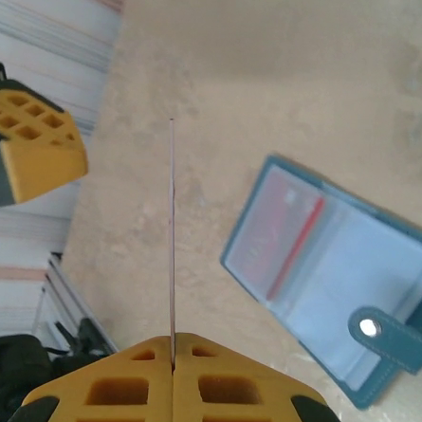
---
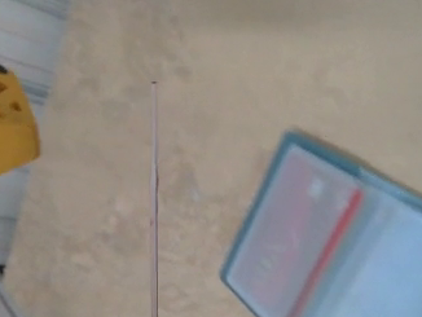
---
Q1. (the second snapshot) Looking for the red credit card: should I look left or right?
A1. right

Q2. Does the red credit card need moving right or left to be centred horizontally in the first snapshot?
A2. left

